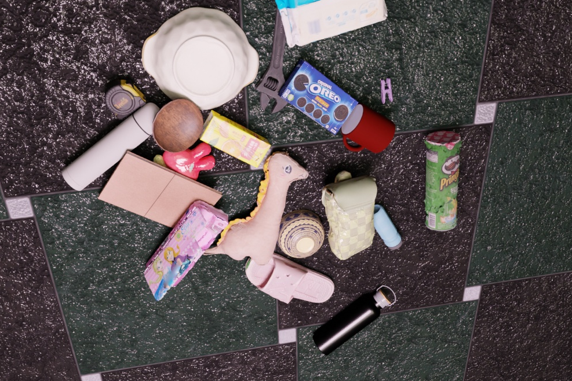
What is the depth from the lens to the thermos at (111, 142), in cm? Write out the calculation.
Opposite edges: (66, 182), (159, 109)
True span parallel to the image plane ≈ 22.6 cm
Span in the image = √((159 − 66)² + (182 − 109)²) = 118 px
Focal length ≈ 530 px
Depth = focal length × true span / span in the image = 530 × 22.6 / 118 = 101.5 cm
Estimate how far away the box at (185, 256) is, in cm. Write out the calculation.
Opposite edges: (218, 209), (151, 292)
True span parallel to the image plane ≈ 22.5 cm
Span in the image = √((218 − 151)² + (292 − 209)²) = 107 px
Depth = focal length × true span / span in the image = 530 × 22.5 / 107 = 111.4 cm
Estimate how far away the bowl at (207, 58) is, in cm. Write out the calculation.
Opposite edges: (167, 20), (234, 97)
True span parallel to the image plane ≈ 18.7 cm
Span in the image = √((234 − 167)² + (97 − 20)²) = 102 px
Depth = focal length × true span / span in the image = 530 × 18.7 / 102 = 97.2 cm
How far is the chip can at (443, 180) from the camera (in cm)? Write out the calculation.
Opposite edges: (443, 130), (443, 230)
True span parallel to the image plane ≈ 22.2 cm
Span in the image = 230 − 130 = 100 px
Depth = focal length × true span / span in the image = 530 × 22.2 / 100 = 117.7 cm
